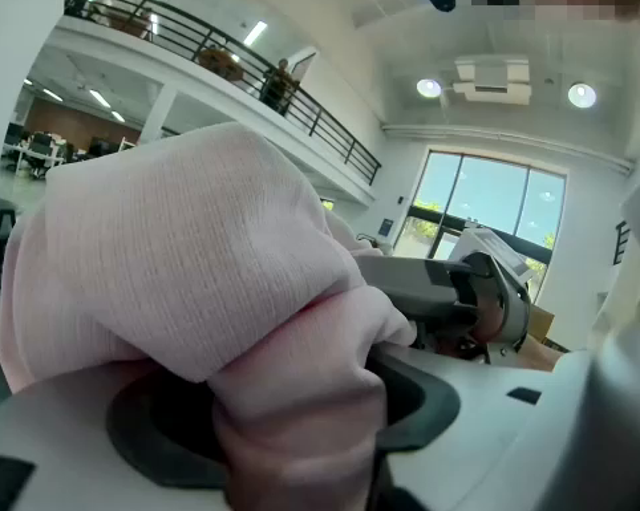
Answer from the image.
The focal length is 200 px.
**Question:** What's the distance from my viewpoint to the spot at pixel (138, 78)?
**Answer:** 173.7 centimetres

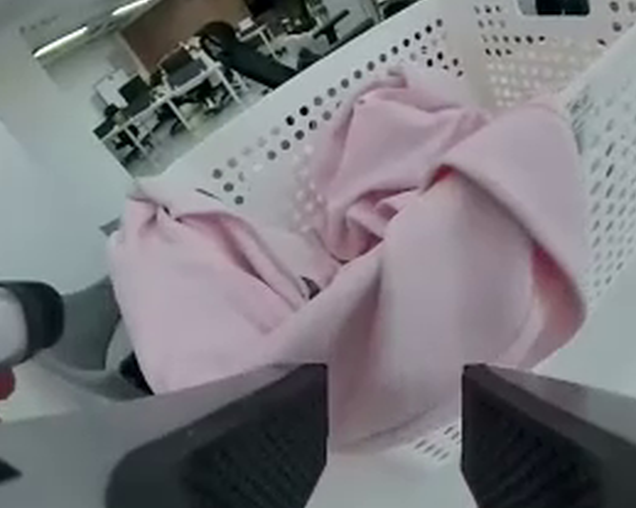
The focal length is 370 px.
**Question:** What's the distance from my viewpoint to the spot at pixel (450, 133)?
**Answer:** 26.0 centimetres

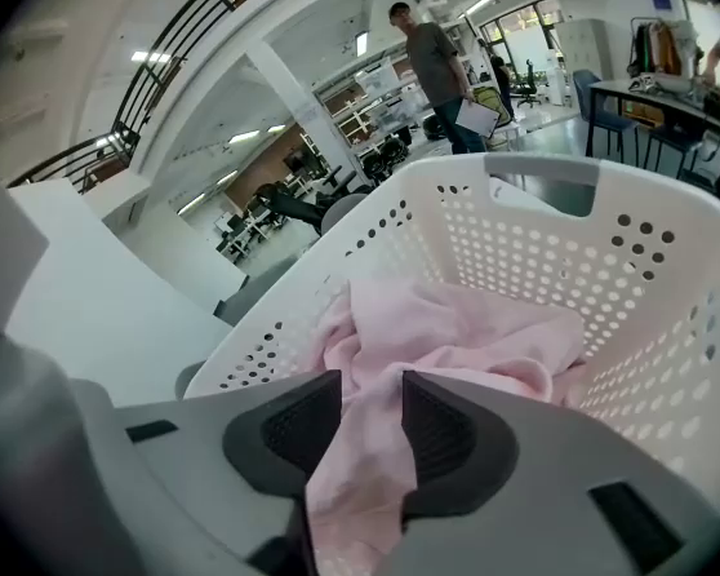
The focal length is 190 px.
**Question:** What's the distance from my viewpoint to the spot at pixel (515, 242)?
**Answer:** 14.8 centimetres

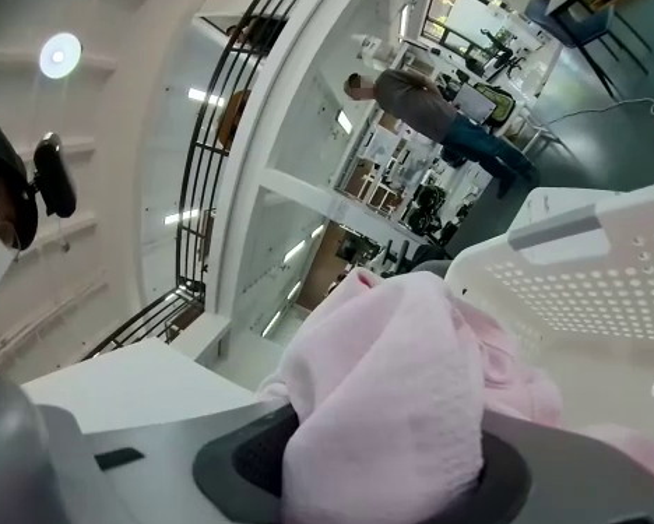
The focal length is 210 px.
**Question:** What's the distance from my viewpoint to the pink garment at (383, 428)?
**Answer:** 5.9 centimetres

